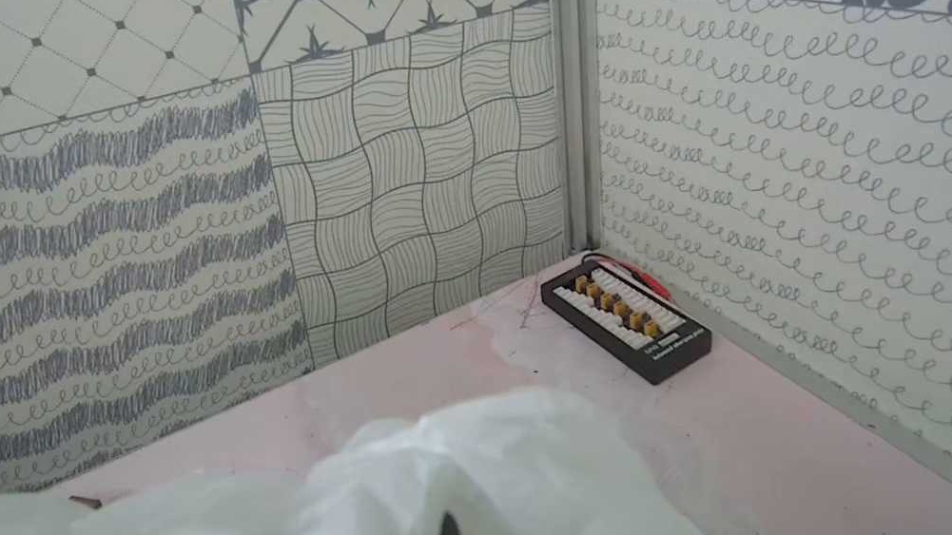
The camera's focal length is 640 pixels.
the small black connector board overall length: 5.5 inches
